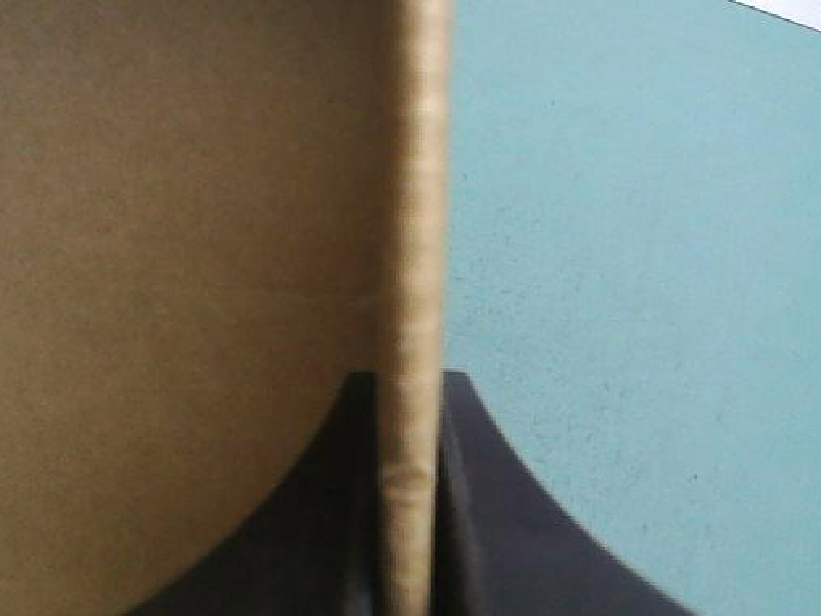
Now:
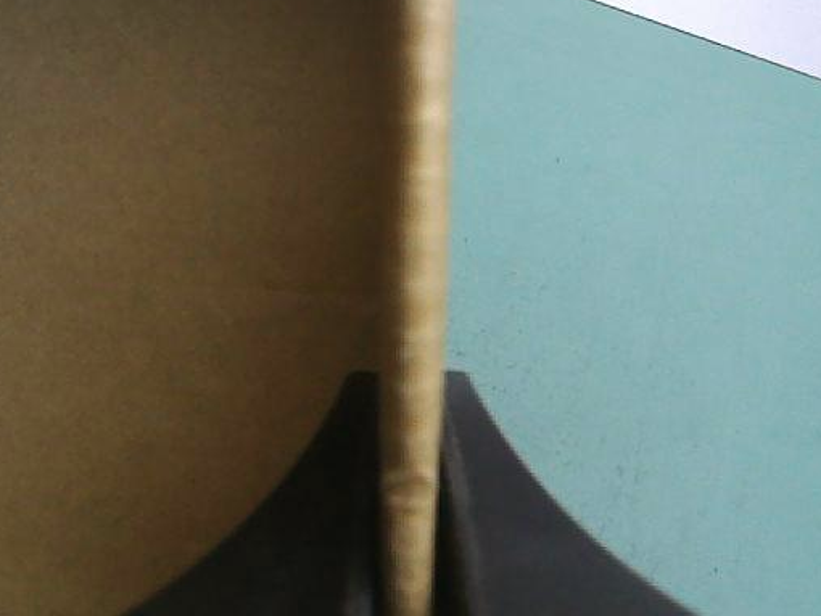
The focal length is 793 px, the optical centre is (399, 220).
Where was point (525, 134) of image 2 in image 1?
[521, 76]
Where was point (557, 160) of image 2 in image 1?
[551, 101]
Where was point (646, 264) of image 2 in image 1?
[633, 198]
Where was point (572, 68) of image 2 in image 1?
[567, 14]
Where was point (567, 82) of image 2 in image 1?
[562, 28]
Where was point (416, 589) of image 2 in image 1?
moved
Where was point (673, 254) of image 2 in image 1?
[659, 190]
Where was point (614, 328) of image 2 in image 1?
[601, 257]
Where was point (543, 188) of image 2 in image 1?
[537, 127]
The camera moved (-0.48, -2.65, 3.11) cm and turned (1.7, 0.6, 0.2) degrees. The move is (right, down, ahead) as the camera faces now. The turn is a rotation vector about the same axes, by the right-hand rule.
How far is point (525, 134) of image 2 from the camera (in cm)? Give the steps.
Same point in image 1: (521, 76)
Lens distortion: small
With the camera's turn undone = (521, 76) rotated by (-1.7, -0.6, -0.2) degrees = (511, 100)
Disparity in y = 100 - 134 = -34 px
Pixels from centre = 100 - 220 = -120 px
Depth = (focal length × move down - pixels from centre × move ahead) / disparity = (793 × (-2.65) - (-120) × 3.11) / (-34) = (-2101.45 - (-373.2)) / (-34) = -1728.25 / (-34) = 50.8 cm
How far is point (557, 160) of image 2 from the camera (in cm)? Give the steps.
Same point in image 1: (551, 101)
Lens distortion: small
With the camera's turn undone = (551, 101) rotated by (-1.7, -0.6, -0.2) degrees = (541, 125)
Disparity in y = 125 - 160 = -35 px
Pixels from centre = 125 - 220 = -95 px
Depth = (focal length × move down - pixels from centre × move ahead) / disparity = (793 × (-2.65) - (-95) × 3.11) / (-35) = (-2101.45 - (-295.45)) / (-35) = -1806 / (-35) = 51.6 cm
